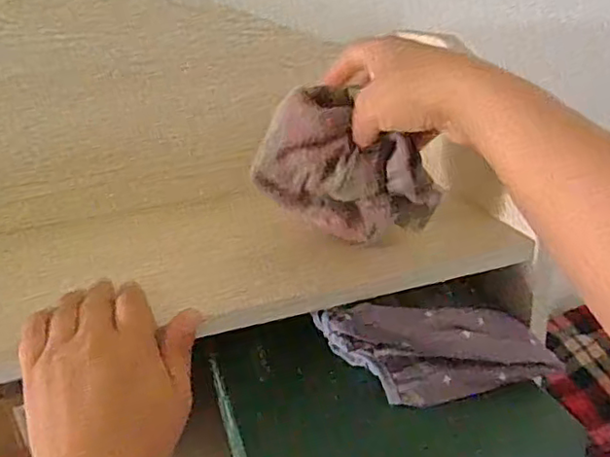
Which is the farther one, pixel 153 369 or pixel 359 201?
pixel 359 201

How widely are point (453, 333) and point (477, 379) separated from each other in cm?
3.9

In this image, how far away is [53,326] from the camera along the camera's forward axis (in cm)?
34.7

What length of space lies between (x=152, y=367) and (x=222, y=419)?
308 millimetres

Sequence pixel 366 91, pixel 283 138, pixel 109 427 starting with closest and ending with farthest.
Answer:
1. pixel 109 427
2. pixel 366 91
3. pixel 283 138

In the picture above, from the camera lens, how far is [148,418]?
0.33 metres

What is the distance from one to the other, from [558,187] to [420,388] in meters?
0.18

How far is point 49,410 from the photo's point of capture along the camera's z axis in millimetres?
317

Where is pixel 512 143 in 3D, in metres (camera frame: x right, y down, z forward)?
(0.110, -0.045, 0.328)

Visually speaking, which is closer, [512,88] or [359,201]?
[512,88]

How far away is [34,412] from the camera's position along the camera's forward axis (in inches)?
12.68

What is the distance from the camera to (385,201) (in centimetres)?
43.1

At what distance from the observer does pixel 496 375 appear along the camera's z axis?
426 mm

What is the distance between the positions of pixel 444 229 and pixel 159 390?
28.8 centimetres

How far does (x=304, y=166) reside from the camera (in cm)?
41.9

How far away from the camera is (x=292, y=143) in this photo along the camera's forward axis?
0.41 meters

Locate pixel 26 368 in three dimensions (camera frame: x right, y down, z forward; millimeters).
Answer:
(-153, 77, 328)

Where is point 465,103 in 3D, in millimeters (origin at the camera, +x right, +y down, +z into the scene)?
(90, -70, 343)

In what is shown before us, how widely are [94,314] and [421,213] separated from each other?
9.15 inches

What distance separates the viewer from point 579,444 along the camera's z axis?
639 mm

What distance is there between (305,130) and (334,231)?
0.256 ft

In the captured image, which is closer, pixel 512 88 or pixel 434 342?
pixel 512 88

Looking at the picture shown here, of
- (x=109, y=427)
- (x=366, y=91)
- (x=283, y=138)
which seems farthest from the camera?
(x=283, y=138)
